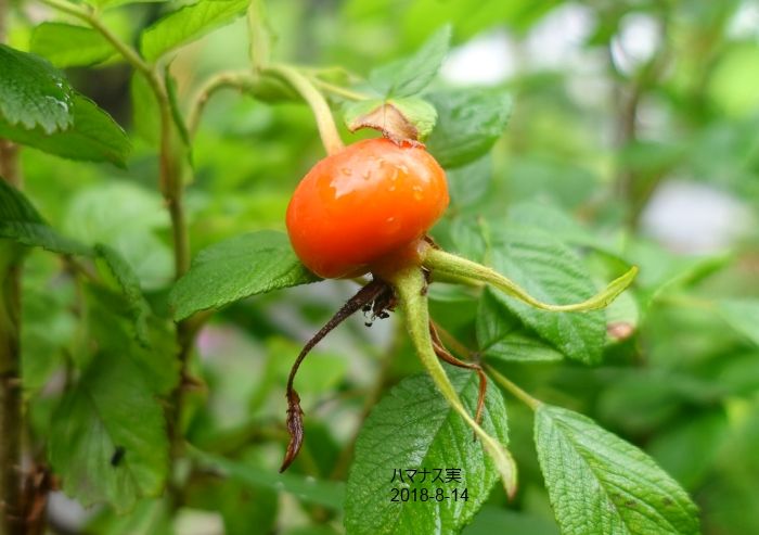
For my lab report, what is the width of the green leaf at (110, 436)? 2 centimetres.
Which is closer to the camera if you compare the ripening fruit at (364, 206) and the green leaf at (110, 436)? The ripening fruit.
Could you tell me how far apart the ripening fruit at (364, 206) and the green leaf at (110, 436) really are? 7 centimetres.
